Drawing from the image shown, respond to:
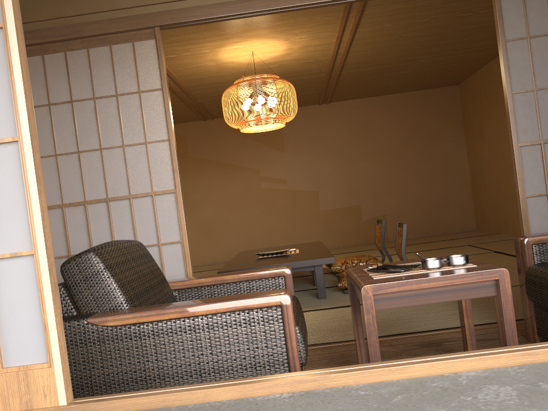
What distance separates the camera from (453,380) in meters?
1.18

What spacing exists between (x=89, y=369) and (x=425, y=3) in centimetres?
431

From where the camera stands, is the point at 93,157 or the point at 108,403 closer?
the point at 108,403

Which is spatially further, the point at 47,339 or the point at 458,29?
the point at 458,29

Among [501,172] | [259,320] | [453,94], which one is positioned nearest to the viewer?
[259,320]

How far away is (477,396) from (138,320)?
3.73ft

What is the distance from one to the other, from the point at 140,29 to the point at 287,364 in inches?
83.3

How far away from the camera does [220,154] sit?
889 centimetres

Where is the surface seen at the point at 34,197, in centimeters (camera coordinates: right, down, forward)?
(-59, -2, 127)

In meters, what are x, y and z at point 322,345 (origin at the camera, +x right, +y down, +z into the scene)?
(0.28, 0.81, 2.94)

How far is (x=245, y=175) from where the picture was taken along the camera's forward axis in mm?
8869

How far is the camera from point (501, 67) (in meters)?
2.89

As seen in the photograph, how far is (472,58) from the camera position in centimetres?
699

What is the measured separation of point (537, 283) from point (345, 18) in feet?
10.7

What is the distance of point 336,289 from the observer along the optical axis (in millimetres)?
4721

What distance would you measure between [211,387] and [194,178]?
7.80 metres

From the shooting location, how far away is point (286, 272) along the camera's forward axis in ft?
8.19

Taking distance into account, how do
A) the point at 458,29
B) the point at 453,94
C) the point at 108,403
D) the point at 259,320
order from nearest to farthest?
the point at 108,403 → the point at 259,320 → the point at 458,29 → the point at 453,94

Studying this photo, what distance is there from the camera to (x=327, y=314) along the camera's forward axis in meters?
3.75

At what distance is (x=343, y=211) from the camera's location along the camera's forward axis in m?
8.81

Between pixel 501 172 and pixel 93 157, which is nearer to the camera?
pixel 93 157

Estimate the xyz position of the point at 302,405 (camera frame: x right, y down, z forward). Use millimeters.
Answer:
(64, 451, 1145)

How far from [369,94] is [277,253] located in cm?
444
